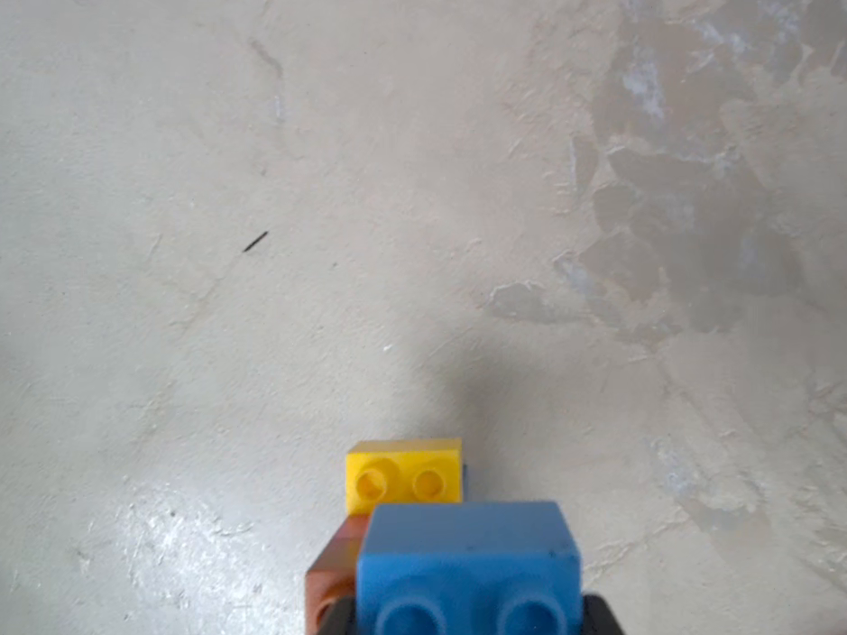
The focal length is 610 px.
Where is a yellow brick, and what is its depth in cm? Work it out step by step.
Pixel: (408, 470)
Opposite edges: (346, 478), (461, 474)
Size in the image = √((461 - 346)² + (478 - 474)²) = 115 px
Physical size ≈ 3.2 cm
Distance = focal length × physical size / size in the image = 610 × 3.2 / 115 = 17.0 cm
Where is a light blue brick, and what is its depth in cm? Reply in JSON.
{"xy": [468, 572], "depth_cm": 8.3}
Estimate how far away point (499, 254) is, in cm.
23.3
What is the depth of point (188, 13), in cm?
24.1
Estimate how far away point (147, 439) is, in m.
0.233
